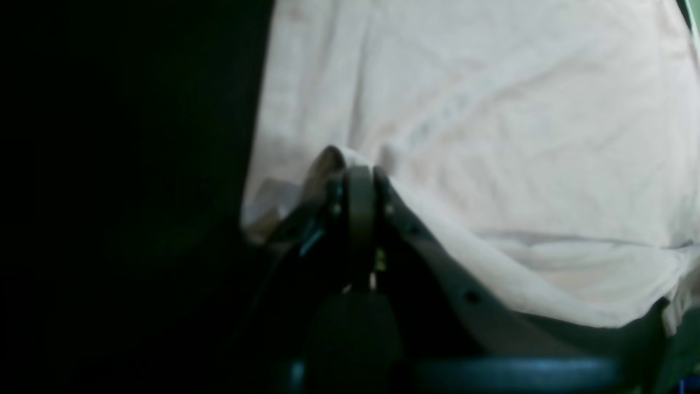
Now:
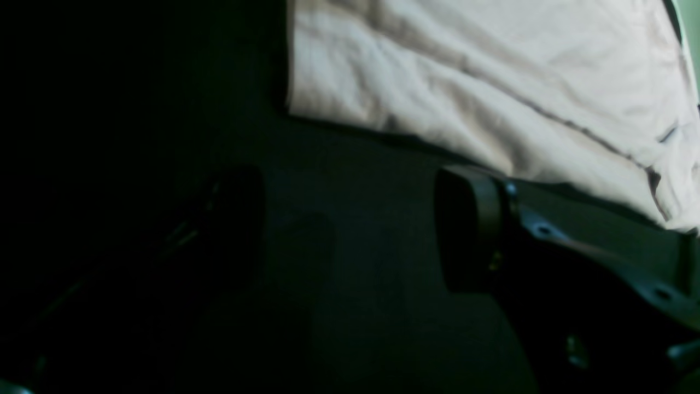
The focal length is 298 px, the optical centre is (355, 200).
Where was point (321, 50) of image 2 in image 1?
[284, 95]
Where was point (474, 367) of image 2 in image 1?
out of view
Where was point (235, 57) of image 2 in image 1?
[189, 114]
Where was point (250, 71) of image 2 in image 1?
[206, 128]
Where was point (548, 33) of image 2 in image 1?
[544, 39]
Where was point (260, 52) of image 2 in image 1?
[216, 106]
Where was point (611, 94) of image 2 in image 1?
[617, 97]
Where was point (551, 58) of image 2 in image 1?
[548, 67]
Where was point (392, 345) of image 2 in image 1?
out of view
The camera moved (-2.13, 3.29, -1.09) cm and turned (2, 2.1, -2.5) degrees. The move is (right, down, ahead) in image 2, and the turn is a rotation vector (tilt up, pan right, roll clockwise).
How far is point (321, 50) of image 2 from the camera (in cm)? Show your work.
In image 1: (284, 95)
Lens distortion: small
With the camera's turn undone = (284, 95) rotated by (-2, -2.1, 2.5) degrees = (278, 102)
Disparity in y = 102 - 50 = 52 px
Pixels from centre = 102 - 200 = -98 px
Depth = (focal length * move down - pixels from centre * move ahead) / disparity = (298 * 3.29 - (-98) * (-1.09)) / 52 = (980.42 - 106.82) / 52 = 873.6 / 52 = 16.8 cm
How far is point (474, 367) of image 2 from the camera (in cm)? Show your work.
In image 1: out of view, so can't triangulate
Estimated depth ≈ 20.0 cm
